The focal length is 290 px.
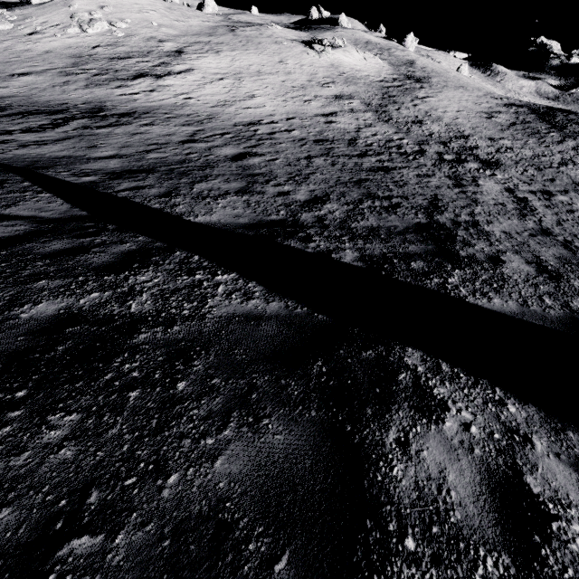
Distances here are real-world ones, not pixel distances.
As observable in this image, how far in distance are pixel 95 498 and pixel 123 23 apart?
130ft

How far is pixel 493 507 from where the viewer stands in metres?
1.85

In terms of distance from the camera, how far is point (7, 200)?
6391mm

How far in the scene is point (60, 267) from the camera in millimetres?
4016

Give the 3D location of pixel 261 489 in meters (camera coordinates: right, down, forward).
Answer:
(-0.17, 1.19, 1.72)

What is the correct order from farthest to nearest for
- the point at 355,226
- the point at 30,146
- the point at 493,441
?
the point at 30,146, the point at 355,226, the point at 493,441

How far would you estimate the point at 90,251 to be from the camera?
4.61 meters

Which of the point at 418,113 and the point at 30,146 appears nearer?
the point at 30,146

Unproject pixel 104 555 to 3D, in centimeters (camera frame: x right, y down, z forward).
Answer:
(-87, 125, 136)

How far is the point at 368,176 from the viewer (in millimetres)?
11516

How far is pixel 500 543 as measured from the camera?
167 cm

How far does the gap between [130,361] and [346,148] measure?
50.3ft

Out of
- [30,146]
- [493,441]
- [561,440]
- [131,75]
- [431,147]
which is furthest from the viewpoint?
[131,75]

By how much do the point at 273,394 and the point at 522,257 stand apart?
7324 millimetres

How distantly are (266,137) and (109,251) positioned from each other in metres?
12.8

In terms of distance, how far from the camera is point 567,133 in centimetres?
2314

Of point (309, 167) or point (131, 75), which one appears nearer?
point (309, 167)

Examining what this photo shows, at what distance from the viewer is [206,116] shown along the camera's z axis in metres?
17.1

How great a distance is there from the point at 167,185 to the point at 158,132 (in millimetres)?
7810

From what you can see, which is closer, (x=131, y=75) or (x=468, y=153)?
(x=468, y=153)

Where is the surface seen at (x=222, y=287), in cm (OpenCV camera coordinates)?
(-95, -3, 410)

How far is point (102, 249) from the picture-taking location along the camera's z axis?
15.5ft

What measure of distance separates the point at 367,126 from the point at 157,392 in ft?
71.6
